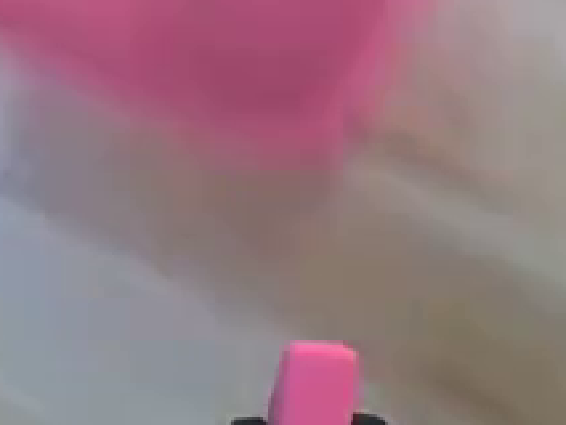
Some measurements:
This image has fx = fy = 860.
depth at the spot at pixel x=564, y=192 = 187 mm
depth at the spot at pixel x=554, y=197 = 187 mm
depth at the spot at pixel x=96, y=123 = 203 mm
